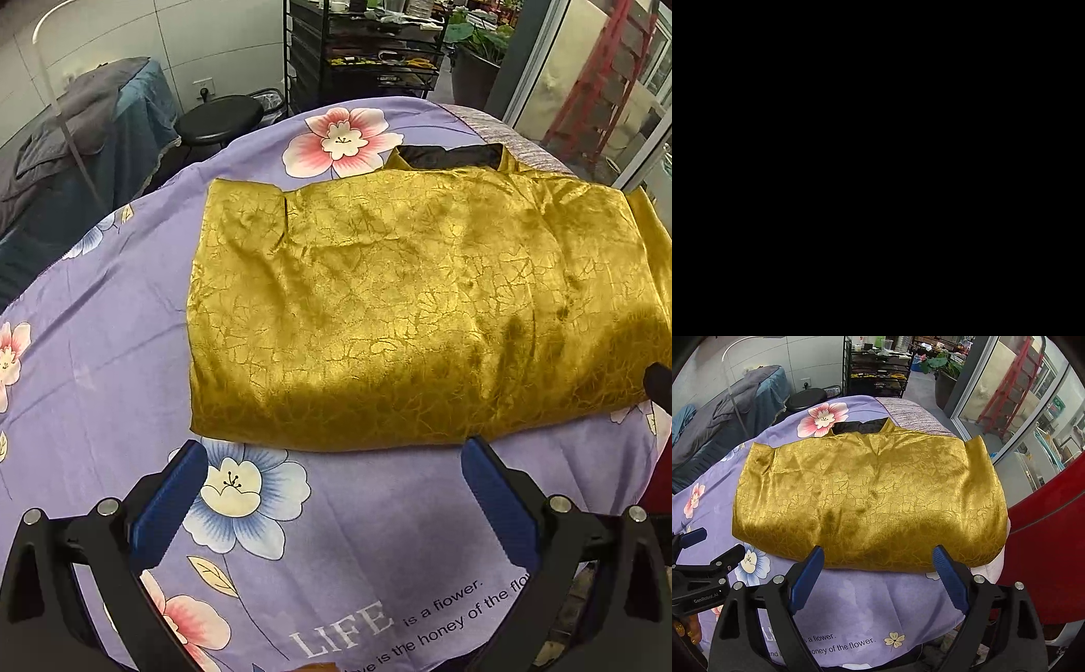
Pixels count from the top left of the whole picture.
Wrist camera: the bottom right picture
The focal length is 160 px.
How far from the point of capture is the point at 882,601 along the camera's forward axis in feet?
0.807

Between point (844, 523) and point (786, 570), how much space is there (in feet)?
0.627

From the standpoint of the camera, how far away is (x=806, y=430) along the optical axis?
399 mm

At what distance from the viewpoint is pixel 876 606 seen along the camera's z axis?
24.3cm

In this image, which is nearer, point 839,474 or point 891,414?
point 839,474

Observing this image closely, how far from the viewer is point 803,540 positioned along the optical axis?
22.1cm

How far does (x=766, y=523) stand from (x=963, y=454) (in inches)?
14.41

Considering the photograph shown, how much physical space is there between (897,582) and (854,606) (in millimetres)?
92

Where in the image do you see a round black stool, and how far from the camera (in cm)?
[806, 401], 86.1 cm

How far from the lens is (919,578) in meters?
0.255

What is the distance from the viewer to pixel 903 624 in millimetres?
223

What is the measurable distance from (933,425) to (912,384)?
8.226 feet

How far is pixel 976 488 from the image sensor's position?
0.215 m

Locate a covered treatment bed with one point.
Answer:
[732, 416]

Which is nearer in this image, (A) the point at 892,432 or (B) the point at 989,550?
(B) the point at 989,550

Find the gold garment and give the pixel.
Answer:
[868,501]

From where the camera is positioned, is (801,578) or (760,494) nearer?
(801,578)

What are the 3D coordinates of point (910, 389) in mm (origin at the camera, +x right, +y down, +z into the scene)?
(524, -1766, 1969)

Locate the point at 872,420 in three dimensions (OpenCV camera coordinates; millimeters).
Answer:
(-10, -199, 343)

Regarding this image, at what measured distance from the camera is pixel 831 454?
0.259m
